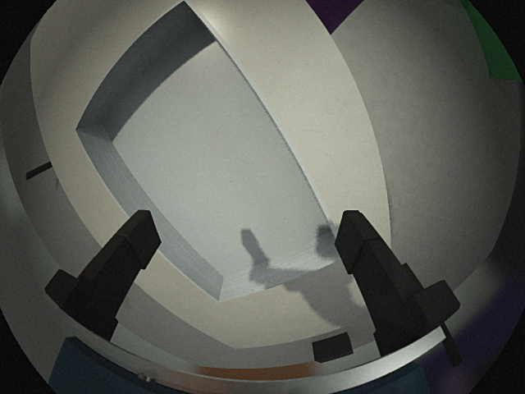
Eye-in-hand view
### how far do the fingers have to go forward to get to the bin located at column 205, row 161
4.5 inches or so.

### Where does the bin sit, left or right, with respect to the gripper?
left

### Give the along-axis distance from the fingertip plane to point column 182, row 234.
4.4 inches or so.

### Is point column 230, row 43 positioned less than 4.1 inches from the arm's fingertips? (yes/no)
No.

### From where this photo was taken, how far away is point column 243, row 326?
14.5 inches or so.

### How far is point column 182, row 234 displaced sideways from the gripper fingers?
Best guess: 4.1 inches to the left.

